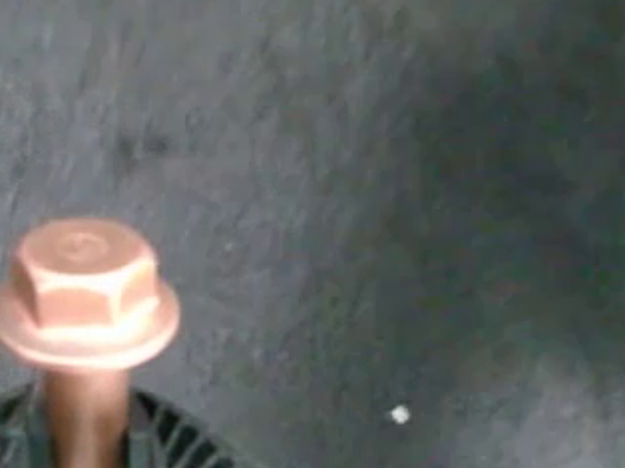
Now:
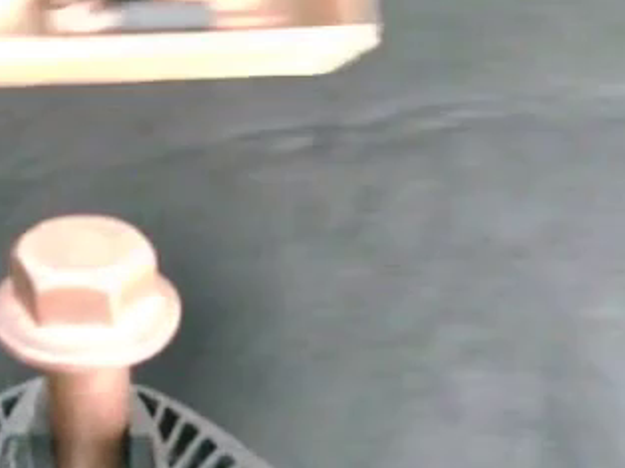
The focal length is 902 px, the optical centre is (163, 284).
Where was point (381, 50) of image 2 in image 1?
out of view
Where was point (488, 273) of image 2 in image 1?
out of view
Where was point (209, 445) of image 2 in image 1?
on the gripper
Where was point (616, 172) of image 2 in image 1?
out of view
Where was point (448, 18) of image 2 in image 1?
out of view
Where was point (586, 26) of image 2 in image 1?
out of view
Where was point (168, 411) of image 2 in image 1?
on the gripper
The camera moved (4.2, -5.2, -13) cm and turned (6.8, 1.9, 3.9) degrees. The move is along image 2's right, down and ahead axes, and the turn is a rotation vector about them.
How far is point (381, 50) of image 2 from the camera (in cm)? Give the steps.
Match in image 1: out of view, so can't triangulate
Depth by eye ≈ 31.9 cm
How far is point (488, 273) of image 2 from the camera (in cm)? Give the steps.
Match in image 1: out of view, so can't triangulate
Depth by eye ≈ 32.2 cm
